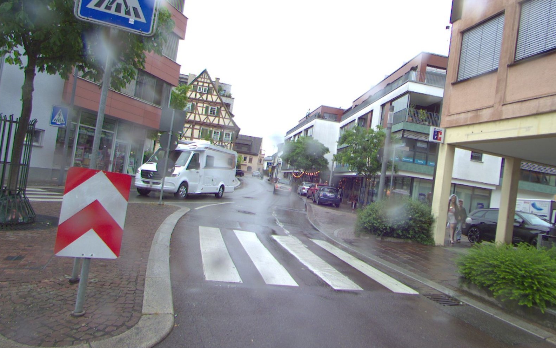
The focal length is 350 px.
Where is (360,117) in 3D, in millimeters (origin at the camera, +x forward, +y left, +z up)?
(37626, -9088, 5945)

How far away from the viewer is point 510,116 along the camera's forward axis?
8.16 metres

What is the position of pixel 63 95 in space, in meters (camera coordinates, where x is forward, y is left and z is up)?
(15.97, 9.48, 3.36)

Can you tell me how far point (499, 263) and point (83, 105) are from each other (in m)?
17.4

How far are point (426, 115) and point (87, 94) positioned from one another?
25.3 m

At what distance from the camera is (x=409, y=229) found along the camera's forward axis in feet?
34.1

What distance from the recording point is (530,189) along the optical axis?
86.7ft

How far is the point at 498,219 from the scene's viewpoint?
36.5 feet

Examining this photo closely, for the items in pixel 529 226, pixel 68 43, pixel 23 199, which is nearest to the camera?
pixel 68 43

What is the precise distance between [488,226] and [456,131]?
194 inches

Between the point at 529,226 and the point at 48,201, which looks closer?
the point at 48,201

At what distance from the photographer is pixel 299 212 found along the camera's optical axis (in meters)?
17.3

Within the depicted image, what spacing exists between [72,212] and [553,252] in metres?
9.78

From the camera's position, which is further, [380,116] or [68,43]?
[380,116]

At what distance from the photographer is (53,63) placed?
7.10 metres

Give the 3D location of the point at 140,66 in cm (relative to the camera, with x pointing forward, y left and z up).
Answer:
(786, 302, 229)

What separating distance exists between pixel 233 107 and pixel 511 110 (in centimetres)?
6791

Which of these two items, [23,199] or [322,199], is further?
[322,199]

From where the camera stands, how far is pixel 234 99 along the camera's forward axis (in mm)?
73228

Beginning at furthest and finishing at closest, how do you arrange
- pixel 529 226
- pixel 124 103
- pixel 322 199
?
pixel 322 199, pixel 124 103, pixel 529 226

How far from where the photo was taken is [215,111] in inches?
1799

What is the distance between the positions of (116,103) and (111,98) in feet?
1.29

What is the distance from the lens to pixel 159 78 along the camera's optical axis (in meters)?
21.0
